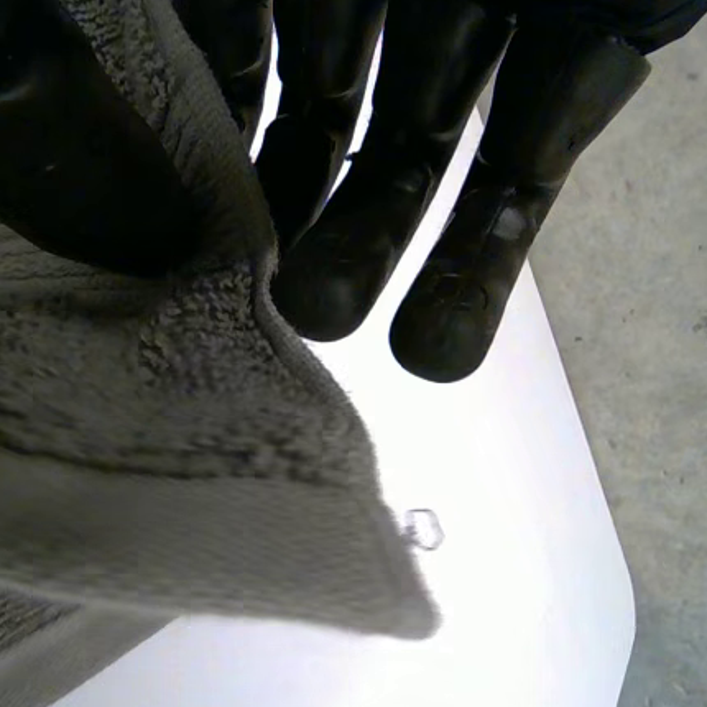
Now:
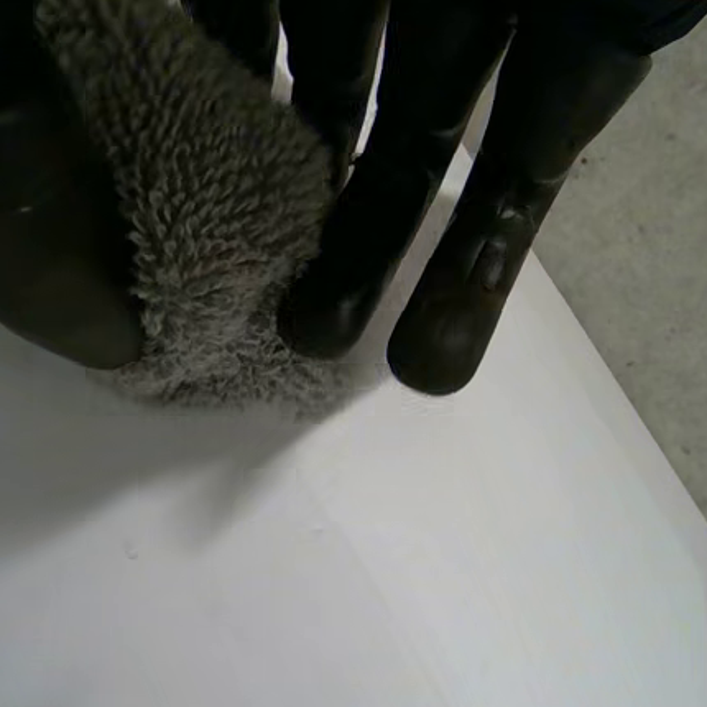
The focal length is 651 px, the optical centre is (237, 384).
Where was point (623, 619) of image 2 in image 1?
[384, 642]
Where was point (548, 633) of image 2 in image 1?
[216, 668]
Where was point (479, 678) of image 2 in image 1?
out of view
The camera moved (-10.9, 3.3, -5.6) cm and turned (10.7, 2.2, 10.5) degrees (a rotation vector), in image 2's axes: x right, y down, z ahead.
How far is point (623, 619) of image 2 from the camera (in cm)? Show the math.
In image 1: (384, 642)
Lens distortion: small
Without the rotation = (384, 642) rotated by (-10.7, -2.2, -10.5) degrees = (430, 759)
Parallax in x = 430 - 623 = -193 px
Pixels from centre = 430 - 237 = 193 px
Depth = (focal length * move right - pixels from centre * move ahead) / parallax = (651 * (-10.9) - 193 * (-5.6)) / (-193) = (-7095.9 - (-1080.8)) / (-193) = -6015.1 / (-193) = 31.2 cm
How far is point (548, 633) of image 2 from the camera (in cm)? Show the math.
In image 1: (216, 668)
Lens distortion: small
Without the rotation = (216, 668) rotated by (-10.7, -2.2, -10.5) degrees = (257, 828)
Parallax in x = 257 - 548 = -291 px
Pixels from centre = 257 - 237 = 20 px
Depth = (focal length * move right - pixels from centre * move ahead) / parallax = (651 * (-10.9) - 20 * (-5.6)) / (-291) = (-7095.9 - (-112)) / (-291) = -6983.9 / (-291) = 24.0 cm
